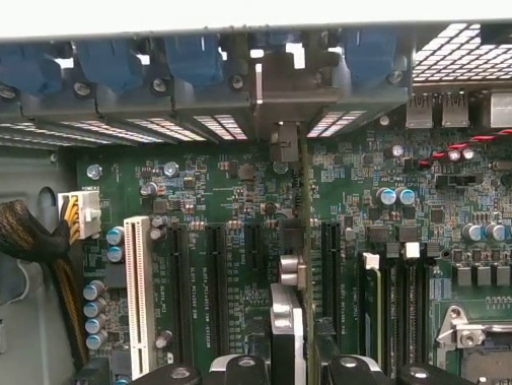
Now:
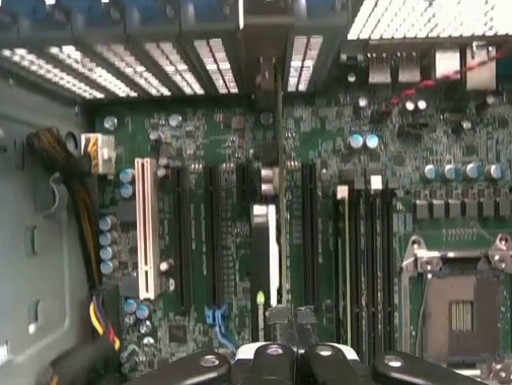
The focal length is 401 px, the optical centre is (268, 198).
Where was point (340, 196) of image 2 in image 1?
[369, 266]
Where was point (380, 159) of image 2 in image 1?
[415, 215]
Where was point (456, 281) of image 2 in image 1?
[501, 358]
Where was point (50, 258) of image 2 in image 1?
[21, 349]
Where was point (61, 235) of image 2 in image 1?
[37, 313]
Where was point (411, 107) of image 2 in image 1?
[455, 157]
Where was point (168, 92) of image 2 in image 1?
[162, 140]
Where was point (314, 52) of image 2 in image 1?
[352, 117]
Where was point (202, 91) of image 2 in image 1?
[203, 139]
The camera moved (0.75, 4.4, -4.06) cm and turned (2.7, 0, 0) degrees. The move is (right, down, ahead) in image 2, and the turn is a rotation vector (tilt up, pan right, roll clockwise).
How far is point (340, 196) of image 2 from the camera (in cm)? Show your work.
Same point in image 1: (369, 266)
Lens distortion: small
Corrected for the turn = (369, 266) rotated by (-2.7, 0, 0) degrees = (370, 286)
Shift in y = 286 - 196 = 90 px
Pixels from centre = 286 - 198 = 88 px
Depth = (focal length * move down - pixels from centre * move ahead) / shift = (401 * 4.4 - 88 * (-4.06)) / 90 = (1764.4 - (-357.28)) / 90 = 2121.68 / 90 = 23.6 cm
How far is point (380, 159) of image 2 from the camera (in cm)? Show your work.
Same point in image 1: (415, 215)
Lens distortion: small
Corrected for the turn = (415, 215) rotated by (-2.7, 0, 0) degrees = (415, 234)
Shift in y = 234 - 159 = 75 px
Pixels from centre = 234 - 198 = 36 px
Depth = (focal length * move down - pixels from centre * move ahead) / shift = (401 * 4.4 - 36 * (-4.06)) / 75 = (1764.4 - (-146.16)) / 75 = 1910.56 / 75 = 25.5 cm
